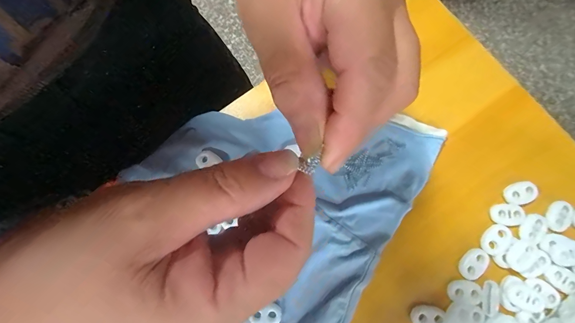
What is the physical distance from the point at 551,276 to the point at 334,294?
145mm

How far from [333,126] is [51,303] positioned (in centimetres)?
10.9

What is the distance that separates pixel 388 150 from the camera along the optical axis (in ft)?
0.708

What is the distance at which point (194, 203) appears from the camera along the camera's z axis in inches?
3.95

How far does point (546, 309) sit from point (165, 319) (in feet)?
0.771

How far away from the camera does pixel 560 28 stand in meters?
0.903

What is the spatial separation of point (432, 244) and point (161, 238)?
0.617ft

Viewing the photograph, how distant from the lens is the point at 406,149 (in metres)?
0.214

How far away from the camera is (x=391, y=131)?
0.215 metres

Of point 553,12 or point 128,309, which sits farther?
point 553,12

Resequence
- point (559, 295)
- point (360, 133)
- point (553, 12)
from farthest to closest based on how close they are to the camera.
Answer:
point (553, 12) → point (559, 295) → point (360, 133)

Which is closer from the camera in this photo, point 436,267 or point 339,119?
point 339,119

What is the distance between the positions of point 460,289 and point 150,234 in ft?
0.647

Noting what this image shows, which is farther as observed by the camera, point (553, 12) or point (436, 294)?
point (553, 12)

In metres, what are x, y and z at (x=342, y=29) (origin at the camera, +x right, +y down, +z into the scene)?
(0.020, -0.048, 0.106)

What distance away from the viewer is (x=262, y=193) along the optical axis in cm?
11.0

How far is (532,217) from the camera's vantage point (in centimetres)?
20.0

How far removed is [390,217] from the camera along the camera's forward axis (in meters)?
0.202

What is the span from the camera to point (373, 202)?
0.204 metres

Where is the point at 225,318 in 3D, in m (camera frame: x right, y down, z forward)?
(-0.020, 0.050, 0.093)

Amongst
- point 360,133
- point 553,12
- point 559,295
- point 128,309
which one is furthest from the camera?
point 553,12

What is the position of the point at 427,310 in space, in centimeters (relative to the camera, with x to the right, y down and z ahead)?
(9.2, 9.8, 19.2)

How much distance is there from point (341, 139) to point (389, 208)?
11.7cm
